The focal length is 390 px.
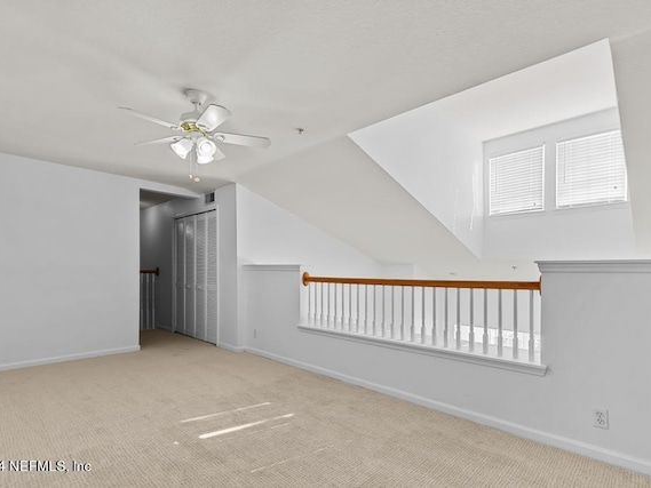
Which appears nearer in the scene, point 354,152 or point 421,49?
point 421,49

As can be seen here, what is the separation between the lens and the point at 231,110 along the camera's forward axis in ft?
9.99

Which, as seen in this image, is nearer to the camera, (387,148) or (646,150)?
(646,150)

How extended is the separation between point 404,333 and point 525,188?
2649mm

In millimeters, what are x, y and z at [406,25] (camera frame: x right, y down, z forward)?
(414, -1114, 1979)

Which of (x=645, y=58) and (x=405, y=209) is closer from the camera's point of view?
(x=645, y=58)

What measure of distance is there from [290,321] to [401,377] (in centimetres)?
162

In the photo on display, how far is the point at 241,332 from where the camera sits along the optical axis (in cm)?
516

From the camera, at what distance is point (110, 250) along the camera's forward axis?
5016 millimetres

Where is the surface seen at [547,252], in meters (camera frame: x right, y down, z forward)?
(2.61, 0.09, 4.57)

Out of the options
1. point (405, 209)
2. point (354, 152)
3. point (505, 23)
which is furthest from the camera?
point (405, 209)

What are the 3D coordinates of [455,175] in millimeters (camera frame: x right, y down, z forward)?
(1586, -835, 4720)

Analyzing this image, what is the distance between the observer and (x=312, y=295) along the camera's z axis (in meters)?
4.46

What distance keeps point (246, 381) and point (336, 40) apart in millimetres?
3128

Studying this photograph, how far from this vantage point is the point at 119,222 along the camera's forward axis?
5.10 m

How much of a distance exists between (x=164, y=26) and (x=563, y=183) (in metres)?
4.33

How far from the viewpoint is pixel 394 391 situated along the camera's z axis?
3.34 meters

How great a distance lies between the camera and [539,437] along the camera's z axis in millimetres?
2494

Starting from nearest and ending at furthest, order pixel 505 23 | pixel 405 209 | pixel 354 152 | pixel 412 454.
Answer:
1. pixel 505 23
2. pixel 412 454
3. pixel 354 152
4. pixel 405 209

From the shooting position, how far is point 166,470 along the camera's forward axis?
7.16ft

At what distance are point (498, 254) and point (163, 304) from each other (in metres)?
5.65

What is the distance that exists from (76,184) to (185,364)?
2566 millimetres

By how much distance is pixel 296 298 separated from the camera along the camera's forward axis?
445cm
